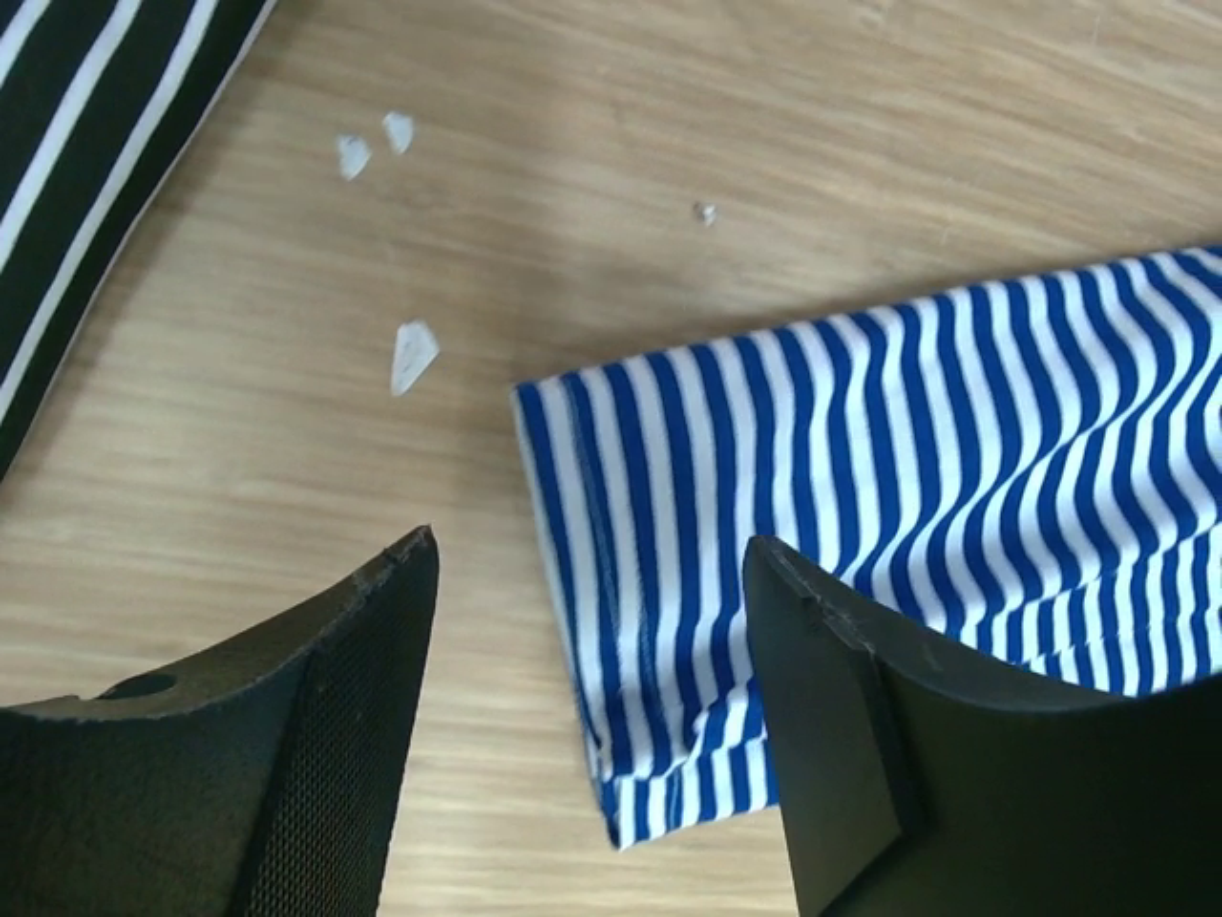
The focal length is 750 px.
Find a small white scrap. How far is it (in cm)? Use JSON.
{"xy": [417, 348], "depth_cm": 16.3}
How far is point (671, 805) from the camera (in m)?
0.212
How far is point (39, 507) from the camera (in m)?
0.160
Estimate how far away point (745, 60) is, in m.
0.155
